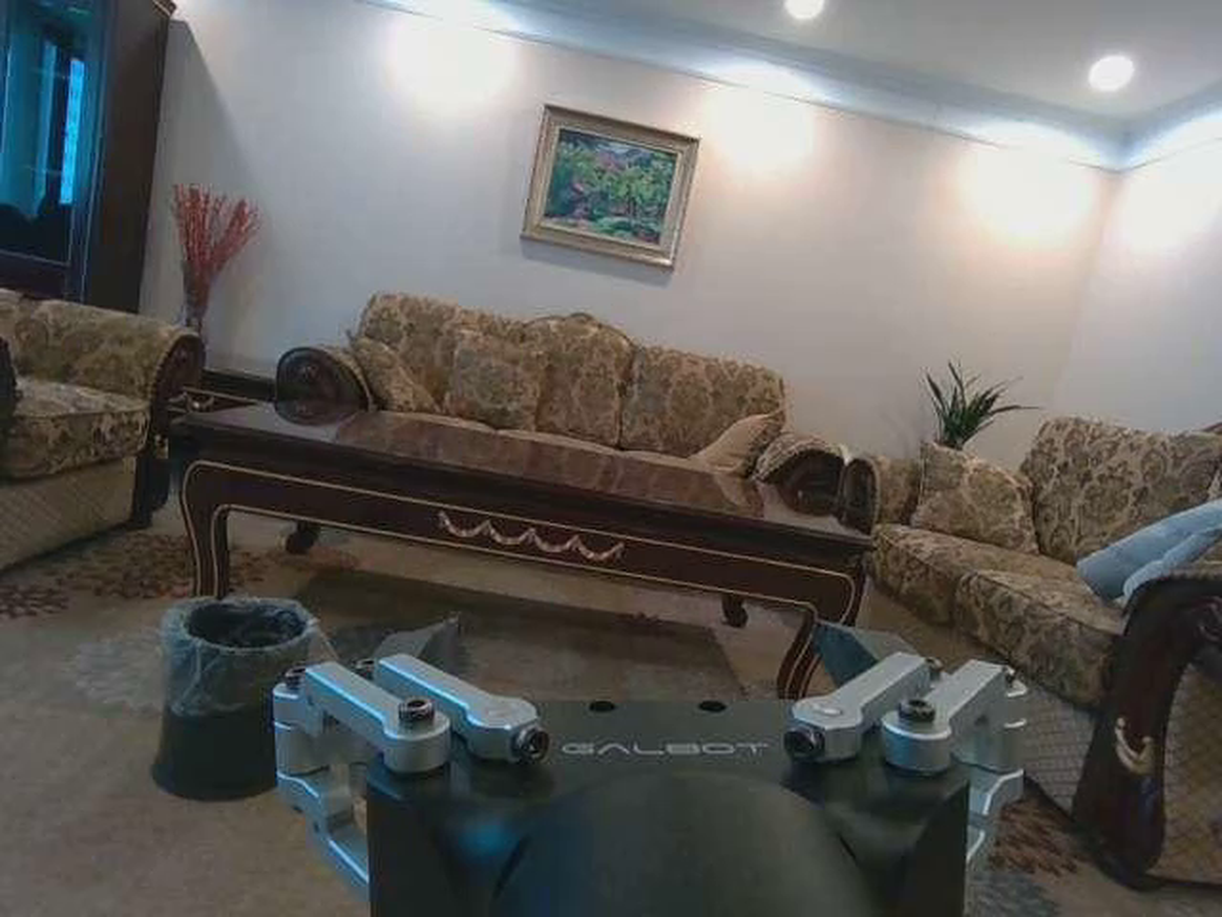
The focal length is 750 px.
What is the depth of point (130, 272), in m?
3.598
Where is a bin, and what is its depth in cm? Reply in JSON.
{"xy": [230, 686], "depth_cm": 118.3}
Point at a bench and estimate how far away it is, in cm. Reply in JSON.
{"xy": [516, 493], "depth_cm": 181.7}
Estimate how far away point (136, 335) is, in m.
2.336
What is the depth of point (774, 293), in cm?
388.0
